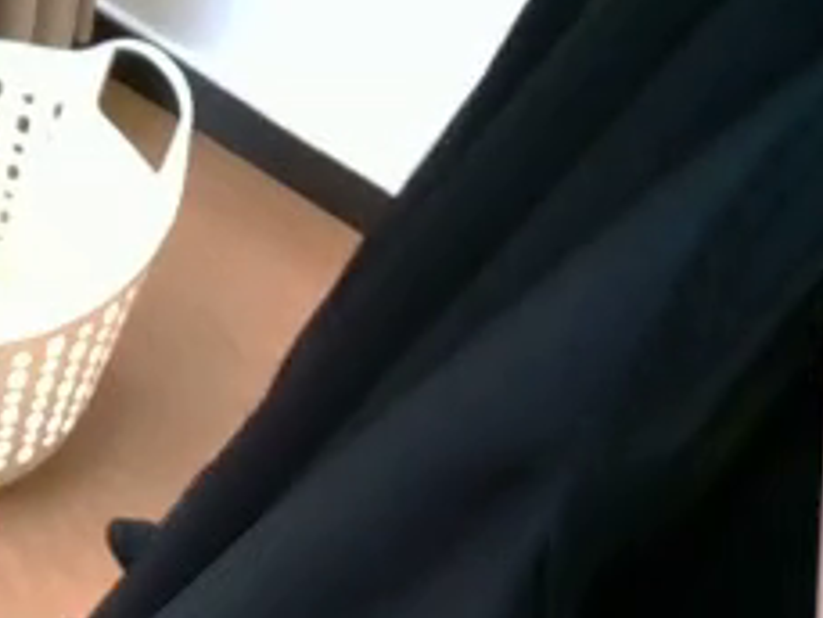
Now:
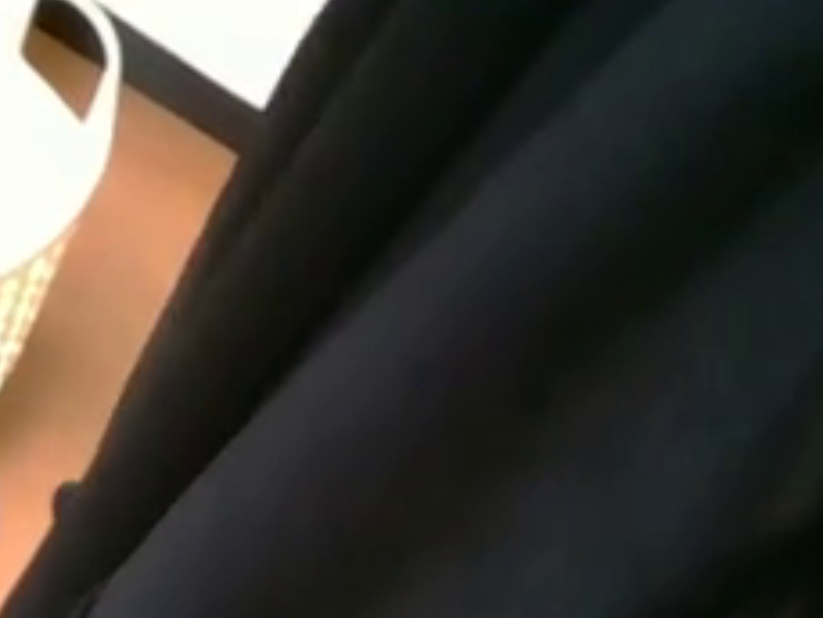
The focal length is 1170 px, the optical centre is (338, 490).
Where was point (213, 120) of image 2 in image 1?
[281, 165]
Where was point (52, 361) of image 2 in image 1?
[124, 402]
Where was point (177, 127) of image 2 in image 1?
[247, 173]
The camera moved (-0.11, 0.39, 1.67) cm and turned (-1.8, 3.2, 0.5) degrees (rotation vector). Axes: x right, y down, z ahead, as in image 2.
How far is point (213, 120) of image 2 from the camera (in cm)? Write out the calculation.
Same point in image 1: (281, 165)
Lens distortion: small
Without the rotation = (281, 165) rotated by (1.8, -3.2, -0.5) degrees = (211, 124)
Parallax in y = 124 - 120 = 4 px, too small to triangulate
Depth ~ 161.3 cm
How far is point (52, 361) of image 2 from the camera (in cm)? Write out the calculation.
Same point in image 1: (124, 402)
Lens distortion: small
Without the rotation = (124, 402) rotated by (1.8, -3.2, -0.5) degrees = (54, 366)
Parallax in y = 366 - 361 = 5 px, too small to triangulate
Depth ~ 135.2 cm
